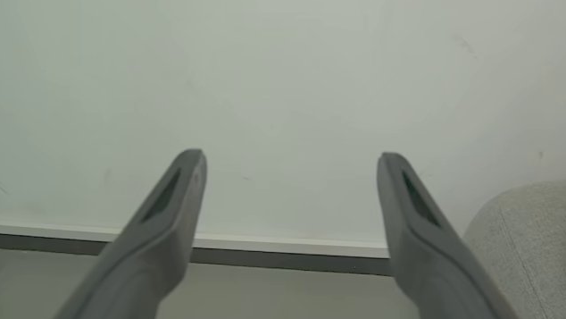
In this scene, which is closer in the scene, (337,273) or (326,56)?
(326,56)

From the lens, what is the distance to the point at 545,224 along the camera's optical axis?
389mm

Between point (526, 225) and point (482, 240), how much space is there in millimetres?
50

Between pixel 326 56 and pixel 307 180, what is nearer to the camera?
pixel 326 56

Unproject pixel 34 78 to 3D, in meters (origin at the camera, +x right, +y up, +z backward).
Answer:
(-0.442, 0.145, -0.776)

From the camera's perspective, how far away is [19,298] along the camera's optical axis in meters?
0.85

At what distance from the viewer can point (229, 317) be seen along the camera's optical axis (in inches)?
30.34

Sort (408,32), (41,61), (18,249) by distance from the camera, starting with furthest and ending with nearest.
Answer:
(18,249)
(41,61)
(408,32)

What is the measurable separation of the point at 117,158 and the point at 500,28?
67.8cm

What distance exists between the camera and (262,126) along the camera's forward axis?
2.399ft

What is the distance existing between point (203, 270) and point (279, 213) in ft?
0.68

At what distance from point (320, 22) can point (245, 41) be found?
12.1cm

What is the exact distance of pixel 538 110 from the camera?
62.8 cm

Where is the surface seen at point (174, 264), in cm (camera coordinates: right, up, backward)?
(-2.1, -2.1, -8.7)

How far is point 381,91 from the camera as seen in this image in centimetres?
66.3

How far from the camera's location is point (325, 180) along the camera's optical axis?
75.5 centimetres

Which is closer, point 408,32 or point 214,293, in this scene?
point 408,32

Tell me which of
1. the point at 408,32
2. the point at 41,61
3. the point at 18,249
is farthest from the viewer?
the point at 18,249

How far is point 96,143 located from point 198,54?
0.28 metres

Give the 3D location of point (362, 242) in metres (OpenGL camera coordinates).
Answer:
(0.144, -0.151, -0.800)

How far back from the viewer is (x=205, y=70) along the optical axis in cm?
70.5

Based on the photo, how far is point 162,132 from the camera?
77.4 cm

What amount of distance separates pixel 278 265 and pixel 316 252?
0.290 ft
